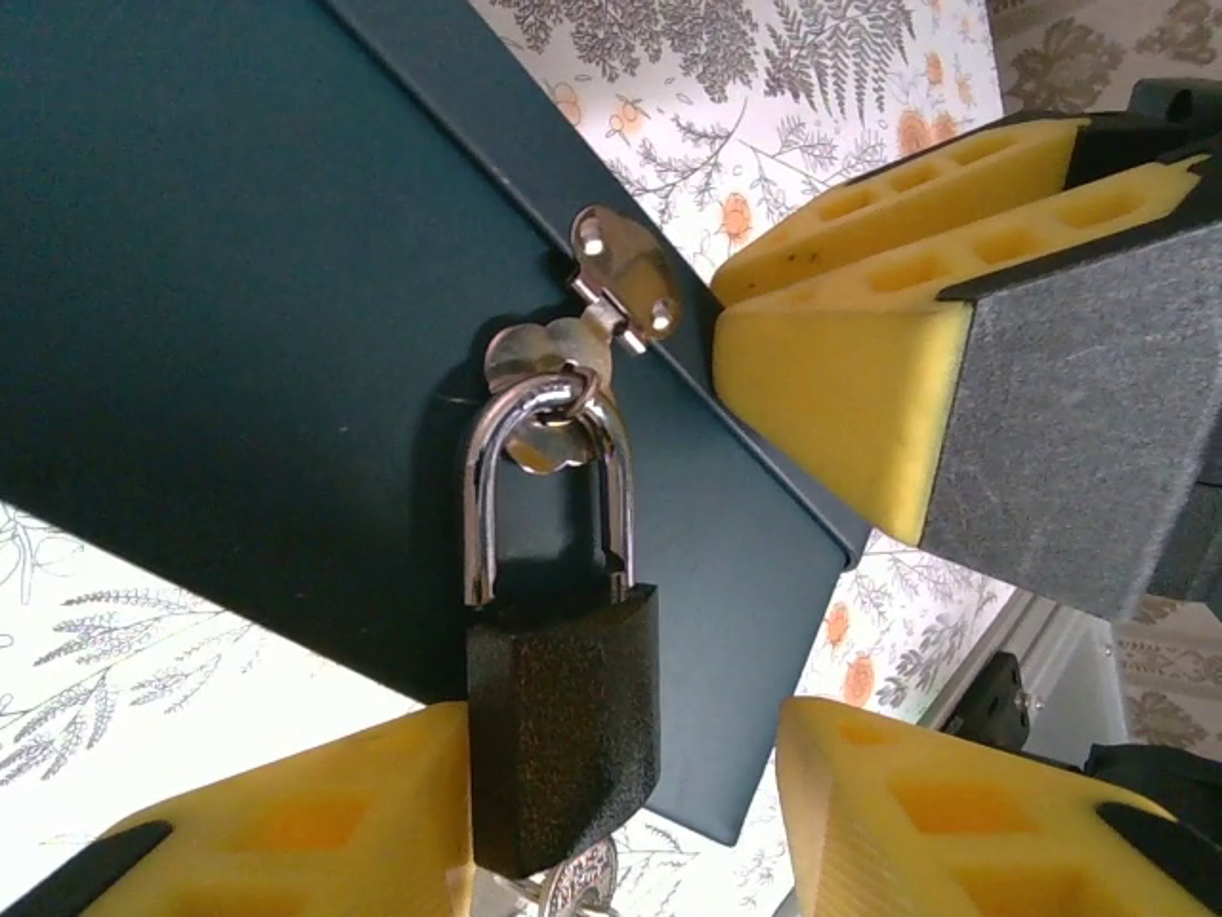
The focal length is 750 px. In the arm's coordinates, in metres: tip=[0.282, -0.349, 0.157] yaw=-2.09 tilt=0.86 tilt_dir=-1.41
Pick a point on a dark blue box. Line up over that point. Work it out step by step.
Dark blue box: at (230, 287)
Spot straight below the gripper: (630, 731)
Offset right in the picture ≈ -0.045 m
Offset up in the picture ≈ 0.052 m
Picture right, in the arm's axes = (cos(yaw), sin(yaw)) = (cos(-2.09), sin(-2.09)) = (-0.496, -0.868)
Picture up, in the arm's axes = (-sin(yaw), cos(yaw)) = (0.868, -0.496)
Move = offset right × picture right + offset up × picture up = -0.045 × (-0.496, -0.868) + 0.052 × (0.868, -0.496) = (0.067, 0.013) m
Target = tip + move = (0.282, -0.349) + (0.067, 0.013) = (0.349, -0.336) m
Distance to move = √(0.067² + 0.013²) = 0.068 m
Lined up before the move (within 0.02 m)? 0.068 ≥ 0.02, so no
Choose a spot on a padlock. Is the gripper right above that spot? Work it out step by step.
Padlock: at (564, 726)
Spot straight below the gripper: (630, 731)
Offset right in the picture ≈ -0.011 m
Offset up in the picture ≈ 0.003 m
Picture right, in the arm's axes = (cos(yaw), sin(yaw)) = (cos(-2.09), sin(-2.09)) = (-0.496, -0.868)
Picture up, in the arm's axes = (-sin(yaw), cos(yaw)) = (0.868, -0.496)
Move = offset right × picture right + offset up × picture up = -0.011 × (-0.496, -0.868) + 0.003 × (0.868, -0.496) = (0.008, 0.008) m
Target = tip + move = (0.282, -0.349) + (0.008, 0.008) = (0.290, -0.341) m
Distance to move = √(0.008² + 0.008²) = 0.011 m
Lined up (within 0.02 m)? 0.011 < 0.02, so yes
